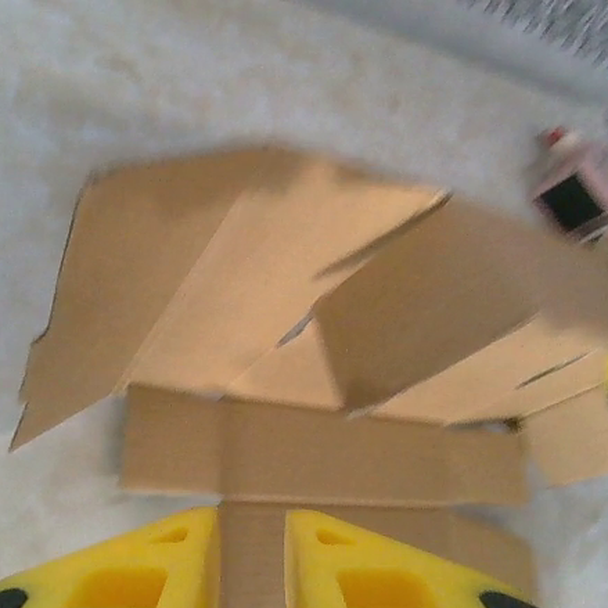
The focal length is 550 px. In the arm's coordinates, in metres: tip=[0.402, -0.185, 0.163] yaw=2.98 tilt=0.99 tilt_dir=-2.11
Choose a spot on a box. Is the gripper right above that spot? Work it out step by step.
Box: pixel (230, 262)
Spot straight below the gripper: (65, 562)
Offset right in the image ≈ 0.009 m
Offset up in the image ≈ 0.074 m
Image right, in the arm's axes = (cos(yaw), sin(yaw)) = (cos(2.98), sin(2.98)) = (-0.987, 0.161)
Image up, in the arm's axes = (-sin(yaw), cos(yaw)) = (-0.161, -0.987)
Move = offset right × image right + offset up × image up = 0.009 × (-0.987, 0.161) + 0.074 × (-0.161, -0.987) = (-0.021, -0.072) m
Goal = tip + move = (0.402, -0.185) + (-0.021, -0.072) = (0.381, -0.257) m
Distance to move = √((-0.021)² + (-0.072)²) = 0.075 m
Lined up (within 0.02 m)? 0.075 ≥ 0.02, so no
